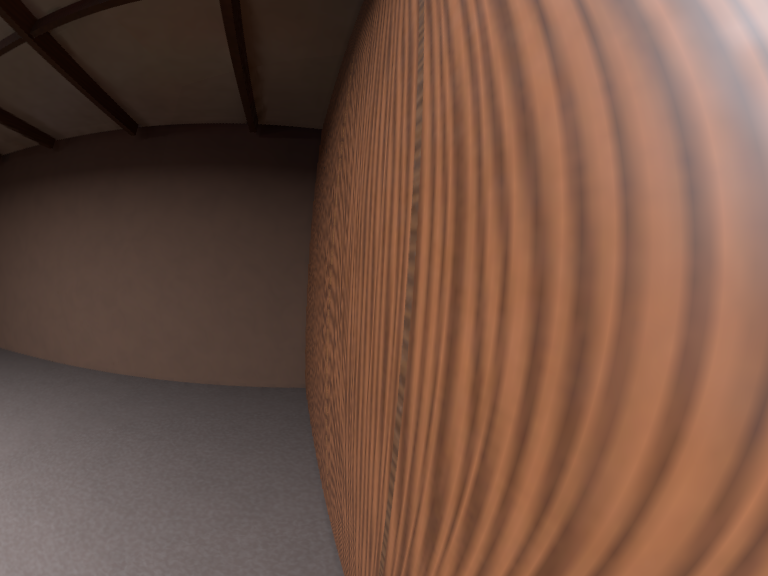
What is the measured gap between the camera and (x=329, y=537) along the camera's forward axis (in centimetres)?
169.4

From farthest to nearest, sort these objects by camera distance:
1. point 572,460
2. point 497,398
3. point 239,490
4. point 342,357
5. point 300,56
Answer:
1. point 300,56
2. point 239,490
3. point 342,357
4. point 497,398
5. point 572,460

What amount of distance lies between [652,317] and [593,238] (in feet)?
0.284

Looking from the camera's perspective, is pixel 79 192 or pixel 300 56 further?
pixel 79 192

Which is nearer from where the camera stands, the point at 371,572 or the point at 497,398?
the point at 497,398

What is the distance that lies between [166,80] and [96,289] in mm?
3550

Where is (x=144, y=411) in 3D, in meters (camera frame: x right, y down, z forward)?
(-3.195, 1.648, 2.837)

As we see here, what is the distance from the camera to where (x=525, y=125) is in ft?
0.931

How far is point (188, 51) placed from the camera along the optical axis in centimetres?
199.2

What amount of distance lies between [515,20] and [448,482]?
27.36 inches

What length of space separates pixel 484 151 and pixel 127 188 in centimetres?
556.5

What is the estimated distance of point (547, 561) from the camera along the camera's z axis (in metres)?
0.186

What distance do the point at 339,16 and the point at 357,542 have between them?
12.025 feet

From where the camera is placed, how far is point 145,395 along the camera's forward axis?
3240mm

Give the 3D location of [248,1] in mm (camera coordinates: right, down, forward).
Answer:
(-1159, -2451, 1514)

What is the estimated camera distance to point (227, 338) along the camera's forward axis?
4.222m

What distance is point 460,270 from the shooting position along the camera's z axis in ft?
1.396

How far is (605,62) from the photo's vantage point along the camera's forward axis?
0.534 ft

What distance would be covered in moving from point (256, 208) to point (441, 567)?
4.698 metres

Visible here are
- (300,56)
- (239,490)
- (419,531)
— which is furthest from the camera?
(300,56)

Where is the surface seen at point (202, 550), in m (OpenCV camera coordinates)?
(-1.296, 1.874, 1.250)

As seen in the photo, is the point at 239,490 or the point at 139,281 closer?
the point at 239,490

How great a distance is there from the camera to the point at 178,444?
2.437 metres
